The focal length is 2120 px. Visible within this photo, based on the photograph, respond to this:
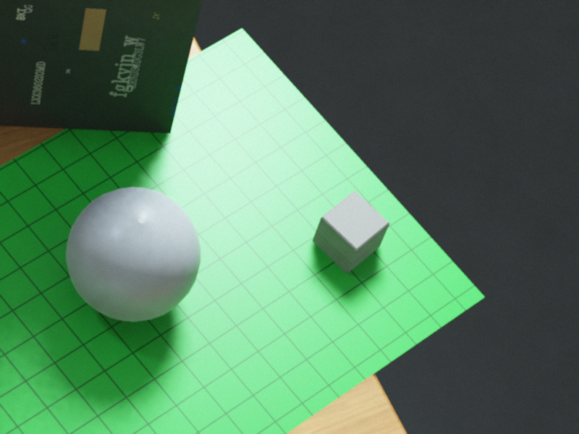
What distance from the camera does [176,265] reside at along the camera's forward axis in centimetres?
102.8

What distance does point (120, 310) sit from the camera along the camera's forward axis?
103.4cm

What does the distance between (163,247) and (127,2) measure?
120 millimetres

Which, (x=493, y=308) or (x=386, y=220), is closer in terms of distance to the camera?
(x=386, y=220)

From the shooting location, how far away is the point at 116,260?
101.9 centimetres

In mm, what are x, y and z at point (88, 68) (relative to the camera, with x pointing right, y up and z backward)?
(-102, 75, -1075)

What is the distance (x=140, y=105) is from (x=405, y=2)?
124.4 cm

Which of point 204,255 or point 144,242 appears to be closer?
point 144,242

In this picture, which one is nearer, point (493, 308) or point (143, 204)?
point (143, 204)

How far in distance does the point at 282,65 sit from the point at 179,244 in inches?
48.50

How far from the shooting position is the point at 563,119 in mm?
2278

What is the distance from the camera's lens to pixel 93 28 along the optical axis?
1046 millimetres

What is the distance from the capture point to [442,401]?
81.68 inches

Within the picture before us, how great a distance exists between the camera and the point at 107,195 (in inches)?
41.01

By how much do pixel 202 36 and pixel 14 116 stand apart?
3.772 feet

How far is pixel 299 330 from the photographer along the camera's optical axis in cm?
108.5

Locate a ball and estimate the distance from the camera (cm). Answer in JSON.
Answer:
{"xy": [133, 254], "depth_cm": 101.9}

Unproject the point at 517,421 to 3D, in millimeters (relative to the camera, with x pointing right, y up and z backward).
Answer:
(223, -200, -2078)
